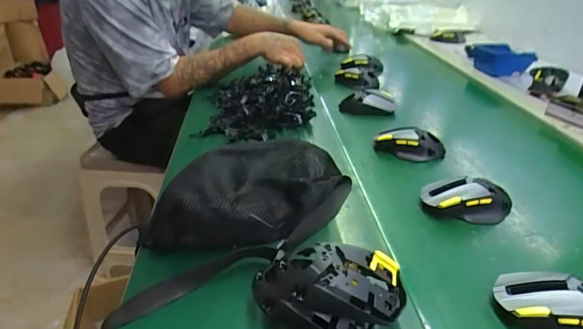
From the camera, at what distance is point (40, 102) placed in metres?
2.39

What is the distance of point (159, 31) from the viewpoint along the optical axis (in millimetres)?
911

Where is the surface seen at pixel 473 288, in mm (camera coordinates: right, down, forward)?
(194, 132, 416)

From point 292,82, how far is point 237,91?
0.13 metres

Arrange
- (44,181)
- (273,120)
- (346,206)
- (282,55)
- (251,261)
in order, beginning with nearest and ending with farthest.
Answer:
(251,261) → (346,206) → (273,120) → (282,55) → (44,181)

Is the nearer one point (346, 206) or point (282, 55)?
point (346, 206)

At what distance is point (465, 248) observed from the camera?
466mm

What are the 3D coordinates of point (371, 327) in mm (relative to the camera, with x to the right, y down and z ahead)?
(73, 149, 356)

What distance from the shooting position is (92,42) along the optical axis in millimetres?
908

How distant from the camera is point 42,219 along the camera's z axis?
5.662 feet

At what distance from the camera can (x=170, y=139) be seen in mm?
1078

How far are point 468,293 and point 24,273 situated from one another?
1521 mm

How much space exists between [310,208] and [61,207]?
1.68 meters

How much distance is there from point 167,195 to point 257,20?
0.75 metres

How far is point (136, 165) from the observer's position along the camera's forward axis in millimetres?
1135

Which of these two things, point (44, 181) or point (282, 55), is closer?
point (282, 55)

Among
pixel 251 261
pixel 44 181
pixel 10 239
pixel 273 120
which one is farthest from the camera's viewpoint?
pixel 44 181

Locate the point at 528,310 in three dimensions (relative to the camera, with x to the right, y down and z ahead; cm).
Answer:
(21.5, 13.2, 35.3)

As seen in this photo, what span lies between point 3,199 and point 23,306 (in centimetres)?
86.2

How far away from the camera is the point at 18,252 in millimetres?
1554

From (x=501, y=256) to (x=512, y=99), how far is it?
63.8 centimetres

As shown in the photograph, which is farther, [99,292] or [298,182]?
[99,292]

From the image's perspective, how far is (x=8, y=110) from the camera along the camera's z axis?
91.54 inches
